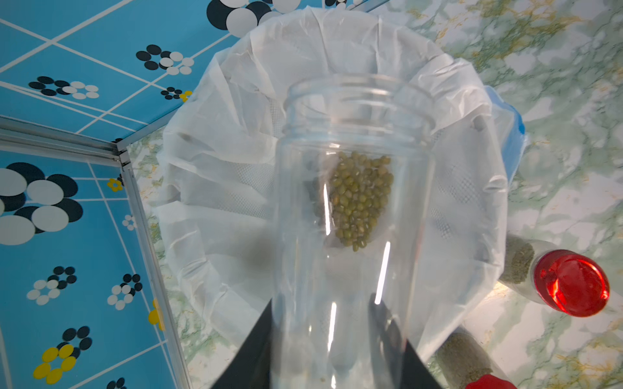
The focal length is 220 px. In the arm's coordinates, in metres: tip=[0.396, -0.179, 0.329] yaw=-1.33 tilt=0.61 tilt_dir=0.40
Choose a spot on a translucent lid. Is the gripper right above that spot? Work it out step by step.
Translucent lid: pixel (572, 284)
Where the gripper would land: (340, 236)
Offset right in the image ~ 0.254 m
Offset up in the image ~ -0.036 m
Image right, in the arm's axes = (cos(yaw), sin(yaw)) = (cos(-1.33), sin(-1.33)) = (0.238, -0.971)
Image up, in the arm's axes = (-sin(yaw), cos(yaw)) = (0.971, 0.238)
Move = offset right * image right + offset up * image up = 0.254 * (0.238, -0.971) + (-0.036) * (0.971, 0.238) = (0.025, -0.255) m
Target = tip + move = (0.396, -0.179) + (0.025, -0.255) = (0.421, -0.434) m
Distance to move = sqrt(0.025**2 + (-0.255)**2) = 0.256 m
Lined up (within 0.02 m)? 0.256 >= 0.02, so no
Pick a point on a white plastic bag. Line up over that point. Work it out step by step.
White plastic bag: pixel (224, 130)
Where the gripper would land: (340, 236)
Offset right in the image ~ -0.095 m
Offset up in the image ~ 0.107 m
Image right, in the arm's axes = (cos(yaw), sin(yaw)) = (cos(-1.33), sin(-1.33)) = (0.238, -0.971)
Image up, in the arm's axes = (-sin(yaw), cos(yaw)) = (0.971, 0.238)
Move = offset right * image right + offset up * image up = -0.095 * (0.238, -0.971) + 0.107 * (0.971, 0.238) = (0.081, 0.118) m
Target = tip + move = (0.396, -0.179) + (0.081, 0.118) = (0.477, -0.061) m
Distance to move = sqrt(0.081**2 + 0.118**2) = 0.143 m
Lined up to begin with (within 0.02 m)? 0.143 >= 0.02, so no
